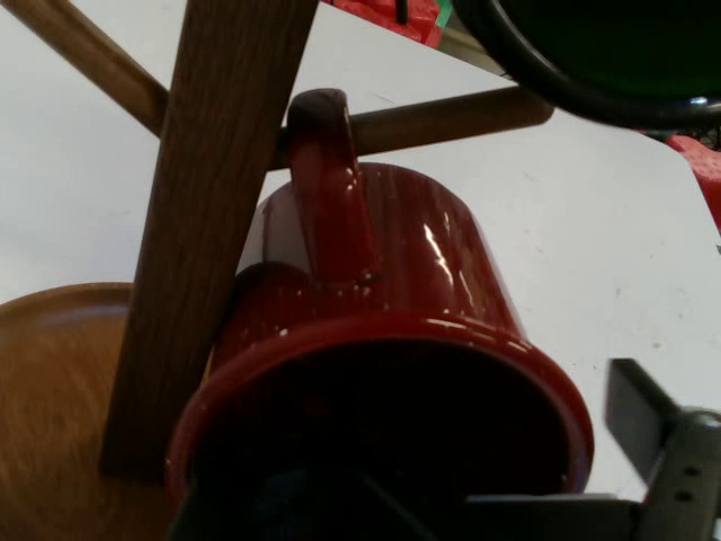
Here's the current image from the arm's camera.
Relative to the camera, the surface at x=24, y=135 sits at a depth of 36.4 centimetres.
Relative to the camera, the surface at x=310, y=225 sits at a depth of 14.6 centimetres.
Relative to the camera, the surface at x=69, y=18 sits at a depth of 13.5 centimetres.
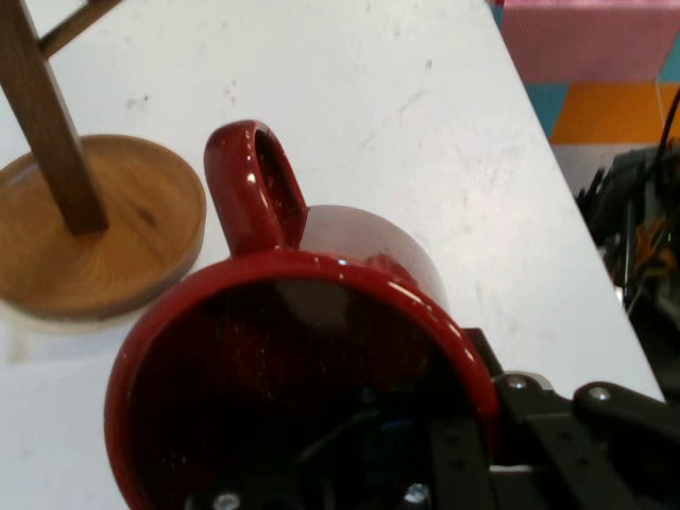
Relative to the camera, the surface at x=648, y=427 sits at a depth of 12.8 centimetres.
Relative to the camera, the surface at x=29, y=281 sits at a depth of 37.6 centimetres.
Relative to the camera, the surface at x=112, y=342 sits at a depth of 37.1 centimetres.
